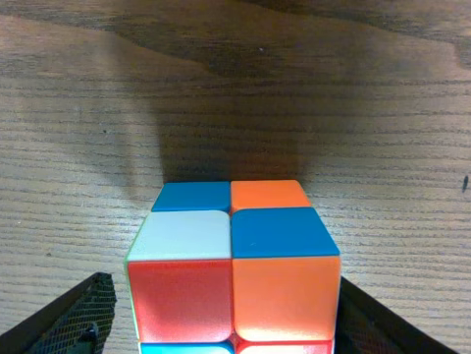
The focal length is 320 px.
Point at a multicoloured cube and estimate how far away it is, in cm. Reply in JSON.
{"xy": [232, 262], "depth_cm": 7.2}
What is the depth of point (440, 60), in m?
0.102
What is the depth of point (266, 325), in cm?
7.7
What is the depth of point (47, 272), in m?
0.135
